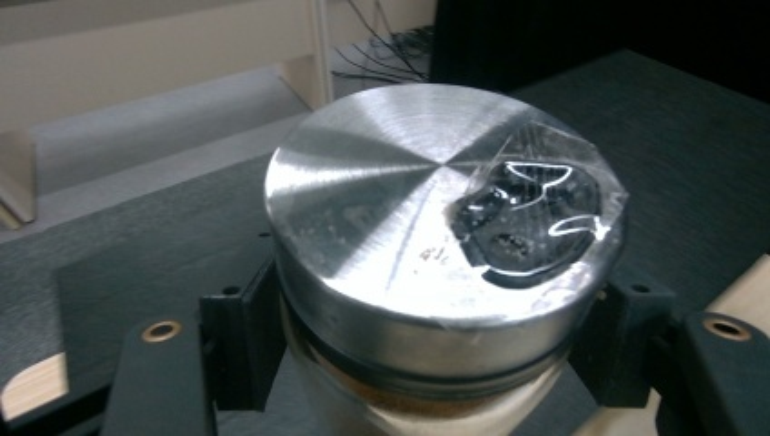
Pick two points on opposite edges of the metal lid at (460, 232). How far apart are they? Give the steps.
Physical size ≈ 5.5 cm
Endpoints: (275, 232), (620, 232)
Size in the image = 620 − 275 = 345 px
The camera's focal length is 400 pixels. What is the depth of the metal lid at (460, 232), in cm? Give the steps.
Distance from the camera = focal length × physical size ÷ size in the image = 400 × 5.5 ÷ 345 = 6.4 cm
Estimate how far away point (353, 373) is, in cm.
6.6
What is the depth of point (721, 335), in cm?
6.4
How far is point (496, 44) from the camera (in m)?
1.010
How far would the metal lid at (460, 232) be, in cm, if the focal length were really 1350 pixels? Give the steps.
Distance from the camera = focal length × physical size ÷ size in the image = 1350 × 5.5 ÷ 345 = 21.5 cm
